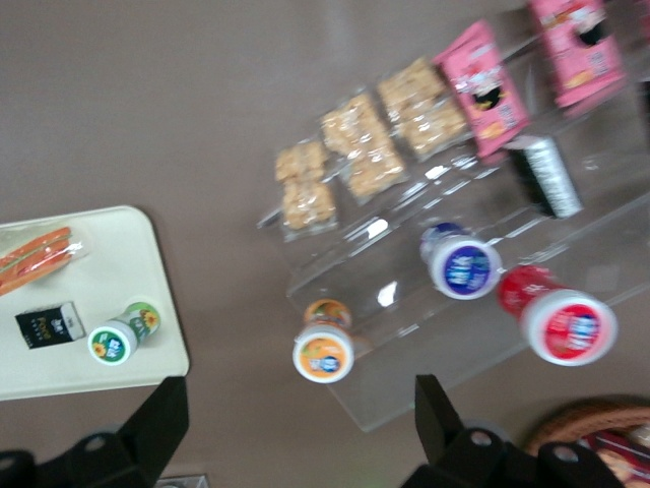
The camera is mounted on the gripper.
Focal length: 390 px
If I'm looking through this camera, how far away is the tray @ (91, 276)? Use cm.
~54.7 centimetres

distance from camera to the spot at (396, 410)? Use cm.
~41.0 centimetres

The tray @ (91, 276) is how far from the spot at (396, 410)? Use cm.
~44.7 centimetres

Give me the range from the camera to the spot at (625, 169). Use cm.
~46.5 centimetres

